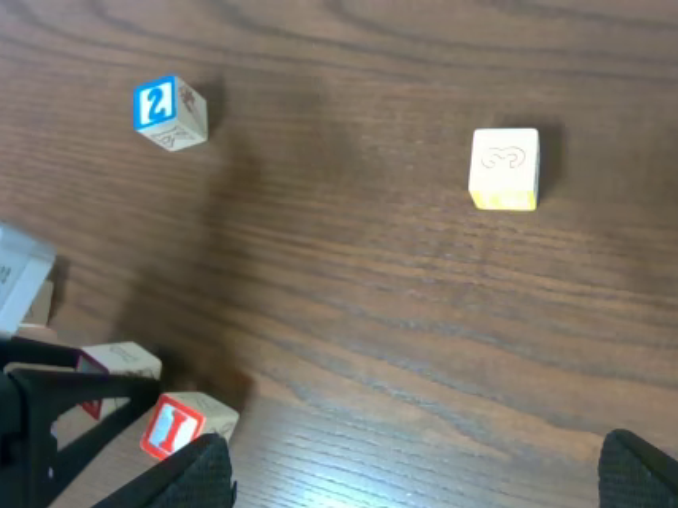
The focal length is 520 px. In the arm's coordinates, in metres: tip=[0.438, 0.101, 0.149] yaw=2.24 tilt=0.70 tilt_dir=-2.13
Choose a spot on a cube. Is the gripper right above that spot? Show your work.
Cube: at (505, 148)
Spot straight below the gripper: (499, 429)
Error right in the image ~ 0.011 m
Error up in the image ~ 0.127 m
Image right, in the arm's axes = (cos(yaw), sin(yaw)) = (cos(2.24), sin(2.24)) = (-0.620, 0.784)
Image up, in the arm's axes = (-sin(yaw), cos(yaw)) = (-0.784, -0.620)
Move = error right * image right + error up * image up = 0.011 * (-0.620, 0.784) + 0.127 * (-0.784, -0.620) = (-0.106, -0.070) m
Goal = tip + move = (0.438, 0.101) + (-0.106, -0.070) = (0.332, 0.031) m
Length of the move = sqrt((-0.106)**2 + (-0.070)**2) = 0.127 m
Lined up (within 0.02 m)? 0.127 >= 0.02, so no
